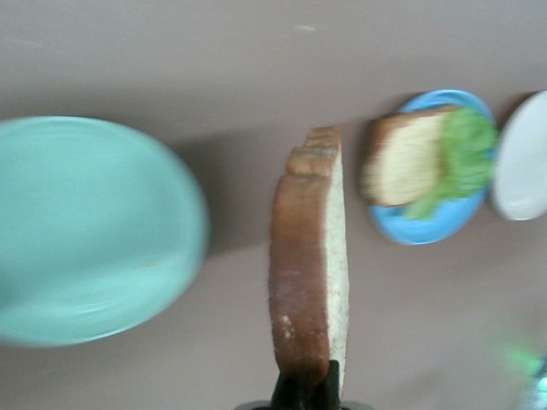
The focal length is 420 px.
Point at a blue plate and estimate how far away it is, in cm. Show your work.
Position in the image: (97, 225)
Opposite edges: (96, 120), (96, 338)
Size in the image = 338 - 120 = 218 px
Actual size ≈ 19.7 cm
Depth = focal length · actual size / size in the image = 420 · 19.7 / 218 = 38.0 cm
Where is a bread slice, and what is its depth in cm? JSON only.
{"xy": [308, 273], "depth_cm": 12.8}
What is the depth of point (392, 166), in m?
0.47
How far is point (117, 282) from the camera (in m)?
0.40
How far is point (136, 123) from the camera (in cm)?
36.5
